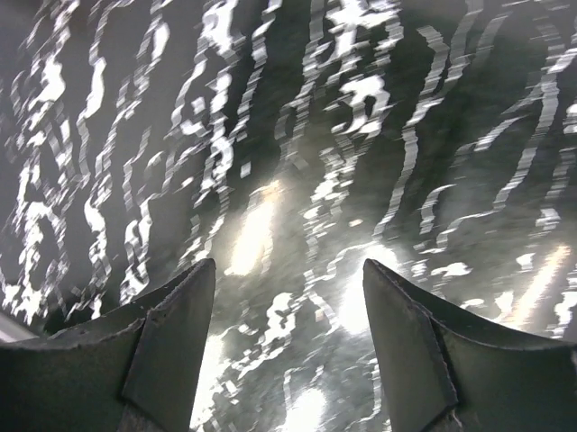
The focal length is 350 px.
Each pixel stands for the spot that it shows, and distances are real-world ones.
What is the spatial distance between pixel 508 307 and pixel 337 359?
0.145 metres

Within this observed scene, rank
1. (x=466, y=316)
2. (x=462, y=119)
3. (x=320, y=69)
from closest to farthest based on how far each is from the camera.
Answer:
(x=466, y=316) → (x=462, y=119) → (x=320, y=69)

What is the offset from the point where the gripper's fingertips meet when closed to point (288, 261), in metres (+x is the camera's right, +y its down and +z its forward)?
(-0.001, 0.017, 0.158)

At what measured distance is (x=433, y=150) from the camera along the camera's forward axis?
254mm

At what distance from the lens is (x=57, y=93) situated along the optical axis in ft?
1.127

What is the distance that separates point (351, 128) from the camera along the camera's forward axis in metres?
0.268

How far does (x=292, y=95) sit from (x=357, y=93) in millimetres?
50

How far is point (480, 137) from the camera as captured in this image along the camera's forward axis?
0.243 meters

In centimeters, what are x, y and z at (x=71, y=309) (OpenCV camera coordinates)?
(-25.4, 10.3, 40.2)

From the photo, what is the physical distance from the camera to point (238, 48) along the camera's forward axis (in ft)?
0.921

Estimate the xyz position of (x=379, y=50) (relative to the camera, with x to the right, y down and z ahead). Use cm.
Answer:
(6.2, -12.1, 25.1)

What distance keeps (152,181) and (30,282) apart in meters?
0.226

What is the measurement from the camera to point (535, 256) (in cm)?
24.9

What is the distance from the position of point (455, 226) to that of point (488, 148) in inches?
2.34

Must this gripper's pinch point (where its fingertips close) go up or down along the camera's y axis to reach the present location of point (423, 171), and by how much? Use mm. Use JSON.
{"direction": "up", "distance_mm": 55}

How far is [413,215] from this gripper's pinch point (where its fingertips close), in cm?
15.3

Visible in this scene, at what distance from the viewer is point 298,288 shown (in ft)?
1.016

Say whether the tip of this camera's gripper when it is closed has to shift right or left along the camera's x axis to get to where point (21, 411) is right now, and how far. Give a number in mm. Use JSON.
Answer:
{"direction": "left", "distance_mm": 35}

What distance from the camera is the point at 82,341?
0.065 meters

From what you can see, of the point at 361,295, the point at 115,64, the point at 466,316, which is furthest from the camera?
the point at 115,64

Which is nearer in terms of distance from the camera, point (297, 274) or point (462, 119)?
point (462, 119)

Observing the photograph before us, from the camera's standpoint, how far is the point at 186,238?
334mm

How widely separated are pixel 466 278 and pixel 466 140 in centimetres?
10.2

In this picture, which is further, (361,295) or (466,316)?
(361,295)

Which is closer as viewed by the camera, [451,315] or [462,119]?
[451,315]

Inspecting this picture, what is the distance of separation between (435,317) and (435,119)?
0.202 meters

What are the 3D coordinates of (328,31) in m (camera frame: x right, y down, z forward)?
(0.027, -0.139, 0.258)
